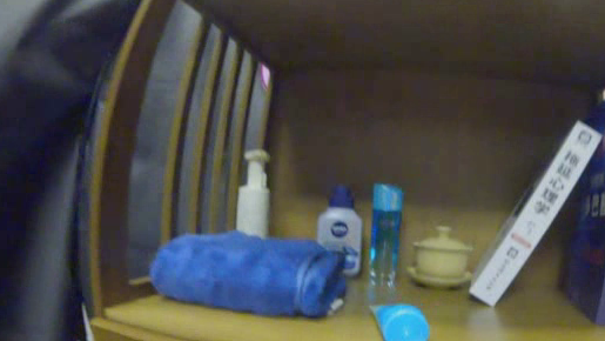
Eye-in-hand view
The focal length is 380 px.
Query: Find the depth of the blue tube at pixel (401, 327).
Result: 21.9 cm from the camera.
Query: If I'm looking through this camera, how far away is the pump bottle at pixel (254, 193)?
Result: The pump bottle at pixel (254, 193) sits about 53.8 cm away.
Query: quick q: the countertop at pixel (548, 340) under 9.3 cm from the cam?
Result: no
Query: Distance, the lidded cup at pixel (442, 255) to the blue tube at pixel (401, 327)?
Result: Looks like 24.4 cm.
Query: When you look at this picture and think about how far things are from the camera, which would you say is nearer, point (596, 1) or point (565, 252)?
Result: Point (596, 1), it seems.
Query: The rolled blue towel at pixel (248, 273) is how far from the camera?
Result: Close to 31.2 cm.
